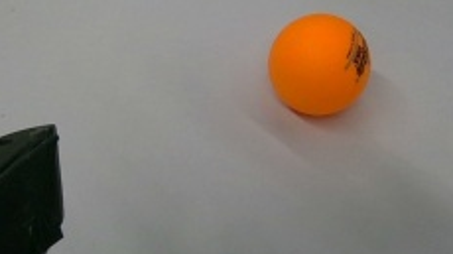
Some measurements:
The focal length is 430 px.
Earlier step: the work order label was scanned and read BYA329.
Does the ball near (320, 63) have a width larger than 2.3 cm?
yes

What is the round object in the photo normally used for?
Playing table tennis

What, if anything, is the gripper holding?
Nothing

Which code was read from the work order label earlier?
The work order label read BYA329.

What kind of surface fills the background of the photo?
A plain, light grey surface

